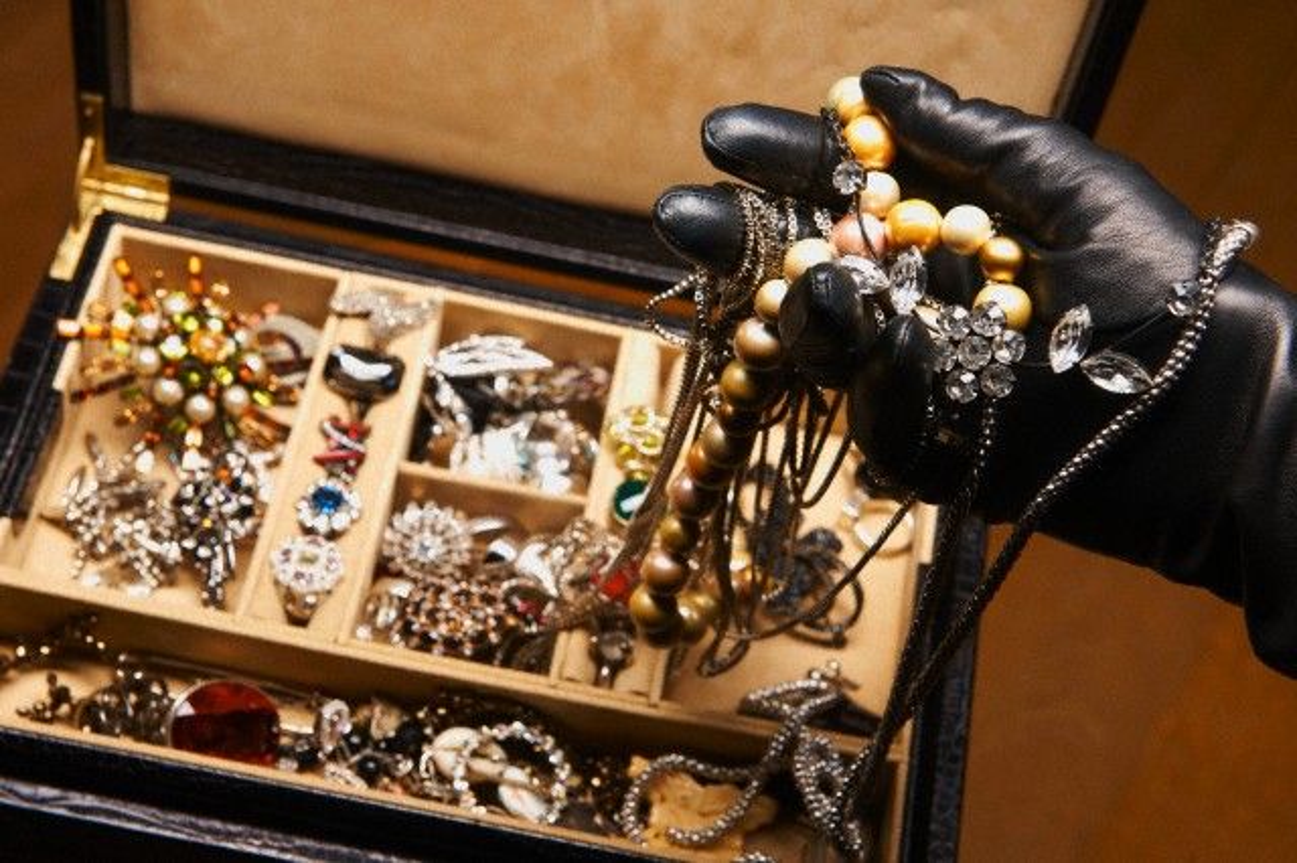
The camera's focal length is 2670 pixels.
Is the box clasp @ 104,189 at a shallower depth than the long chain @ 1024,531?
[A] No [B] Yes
A
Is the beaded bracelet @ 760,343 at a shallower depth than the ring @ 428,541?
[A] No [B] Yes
B
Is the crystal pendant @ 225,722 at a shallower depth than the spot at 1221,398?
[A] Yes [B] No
B
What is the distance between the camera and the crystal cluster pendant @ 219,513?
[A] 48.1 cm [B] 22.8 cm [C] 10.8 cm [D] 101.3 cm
D
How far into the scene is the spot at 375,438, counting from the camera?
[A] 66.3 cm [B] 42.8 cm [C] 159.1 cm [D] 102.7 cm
D
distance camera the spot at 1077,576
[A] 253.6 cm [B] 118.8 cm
B
